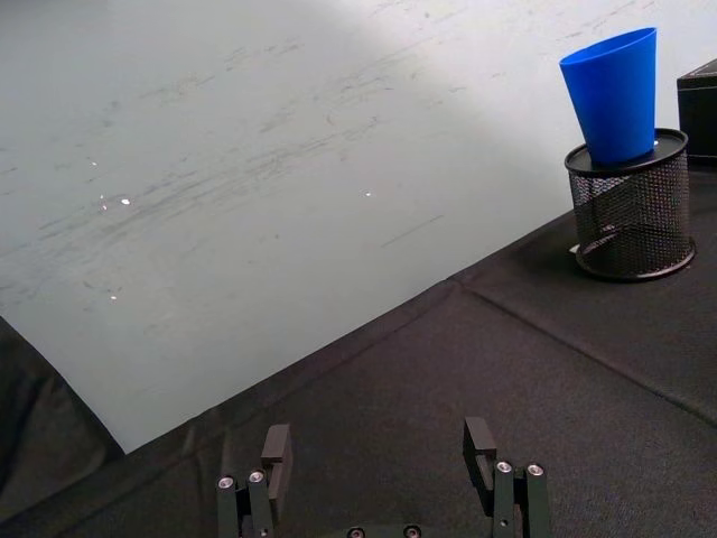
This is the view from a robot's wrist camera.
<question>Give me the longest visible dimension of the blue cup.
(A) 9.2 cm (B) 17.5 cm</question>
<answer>A</answer>
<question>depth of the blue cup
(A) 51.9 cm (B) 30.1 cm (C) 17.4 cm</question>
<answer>B</answer>
